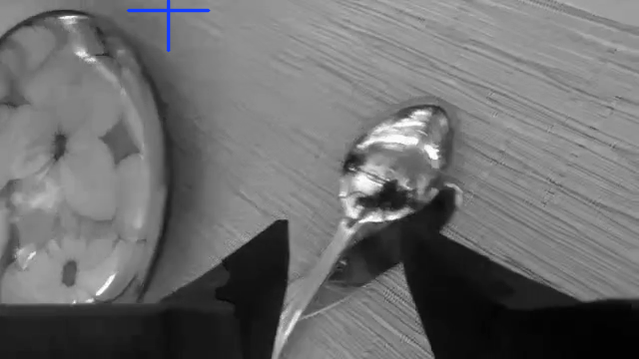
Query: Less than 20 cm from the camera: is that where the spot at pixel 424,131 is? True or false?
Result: true
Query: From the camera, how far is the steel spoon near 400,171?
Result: approximately 14.2 cm
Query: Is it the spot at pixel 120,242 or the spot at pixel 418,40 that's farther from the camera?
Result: the spot at pixel 120,242
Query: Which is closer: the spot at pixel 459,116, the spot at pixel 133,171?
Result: the spot at pixel 459,116
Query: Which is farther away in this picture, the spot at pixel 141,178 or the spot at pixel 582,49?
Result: the spot at pixel 141,178
